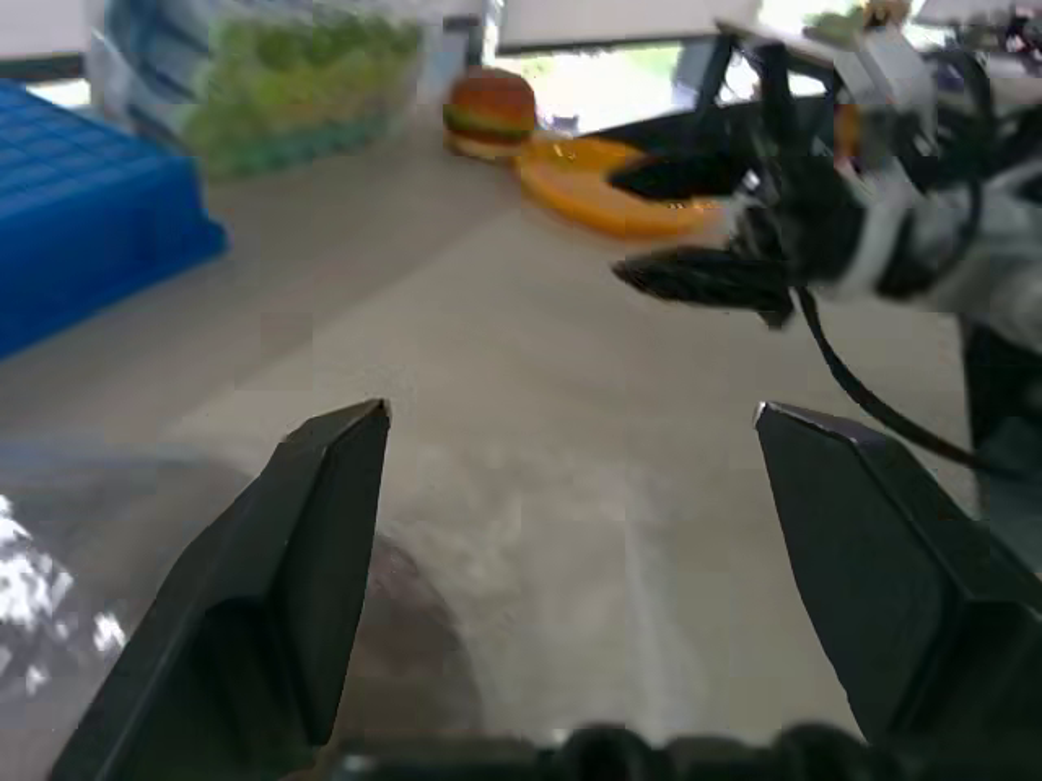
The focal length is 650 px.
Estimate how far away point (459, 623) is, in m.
0.226
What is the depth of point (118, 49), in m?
0.431
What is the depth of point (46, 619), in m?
0.191
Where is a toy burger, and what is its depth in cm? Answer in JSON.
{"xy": [490, 109], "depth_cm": 60.7}
